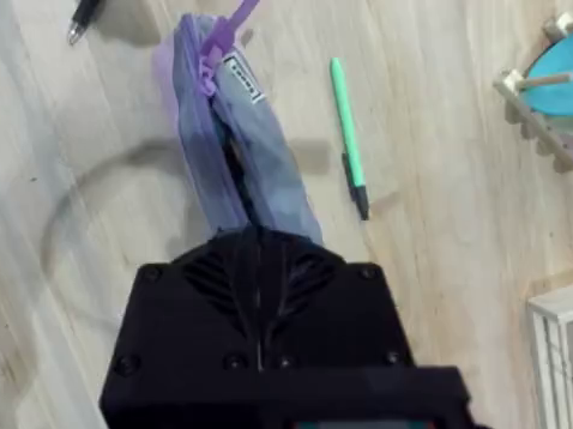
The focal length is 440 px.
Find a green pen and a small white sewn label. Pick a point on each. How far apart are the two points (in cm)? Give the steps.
Green pen: at (353, 165), depth: about 39.0 cm
Small white sewn label: at (233, 64), depth: about 30.3 cm
Gap across the image: about 11.9 cm
Depth gap = 39.0 - 30.3 = 8.7 cm
Distance = sqrt(gap across the image^2 + depth gap^2) = sqrt(11.9^2 + 8.7^2) = 14.7 cm
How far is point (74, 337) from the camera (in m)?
0.385
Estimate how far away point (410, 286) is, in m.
0.427
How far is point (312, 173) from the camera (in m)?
0.392
